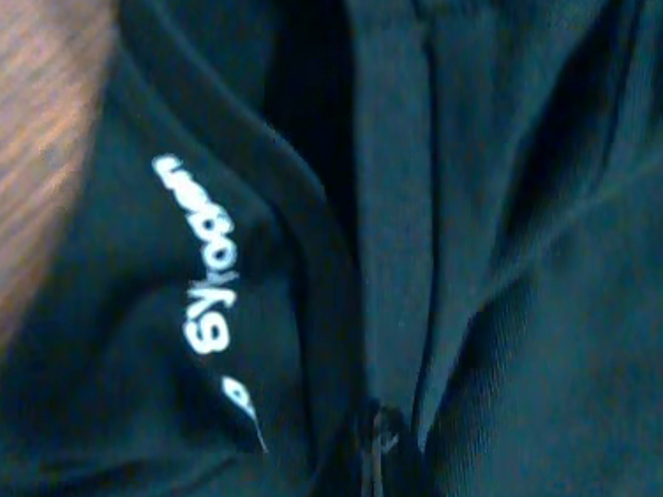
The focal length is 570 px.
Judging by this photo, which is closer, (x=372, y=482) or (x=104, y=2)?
(x=372, y=482)

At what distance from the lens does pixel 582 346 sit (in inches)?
5.05

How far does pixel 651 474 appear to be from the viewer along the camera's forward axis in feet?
0.431

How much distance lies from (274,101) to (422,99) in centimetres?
3.2

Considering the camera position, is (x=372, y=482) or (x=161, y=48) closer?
(x=372, y=482)

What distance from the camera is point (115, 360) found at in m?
0.136

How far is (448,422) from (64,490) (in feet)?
0.305

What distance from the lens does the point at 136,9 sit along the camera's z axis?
12.4 cm

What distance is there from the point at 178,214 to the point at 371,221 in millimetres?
43

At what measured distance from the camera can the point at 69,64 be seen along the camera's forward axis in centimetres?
12.8

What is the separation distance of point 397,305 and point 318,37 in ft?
0.200

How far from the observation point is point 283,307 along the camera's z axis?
13.3cm

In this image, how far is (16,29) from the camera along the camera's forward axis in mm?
128

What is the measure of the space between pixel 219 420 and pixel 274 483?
0.067 feet

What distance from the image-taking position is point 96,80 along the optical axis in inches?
5.04

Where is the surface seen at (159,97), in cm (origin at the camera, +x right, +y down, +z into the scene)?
(-3.7, -3.3, 12.7)

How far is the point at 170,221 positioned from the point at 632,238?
10.4 cm

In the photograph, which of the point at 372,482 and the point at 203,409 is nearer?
the point at 372,482

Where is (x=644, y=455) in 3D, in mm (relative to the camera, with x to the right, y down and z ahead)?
(74, 49, 131)

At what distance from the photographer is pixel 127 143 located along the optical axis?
0.129m

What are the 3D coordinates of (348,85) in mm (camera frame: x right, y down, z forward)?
(4, -35, 123)
